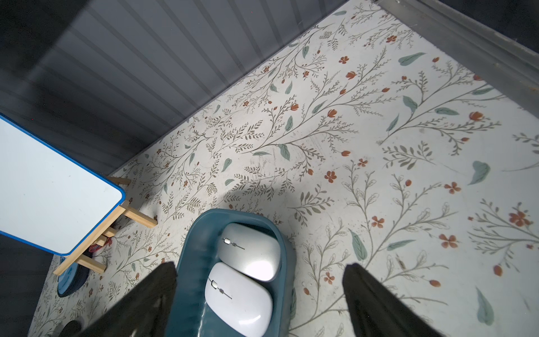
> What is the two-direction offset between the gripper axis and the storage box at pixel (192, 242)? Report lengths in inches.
Aligning the claw with the storage box at pixel (192, 242) in the gripper's own frame takes 4.3 inches left and 5.6 inches down.
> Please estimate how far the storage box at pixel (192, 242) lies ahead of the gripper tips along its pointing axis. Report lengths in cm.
Counting only the direction the gripper points, the storage box at pixel (192, 242) is ahead of the jaw tips by 14.8 centimetres.
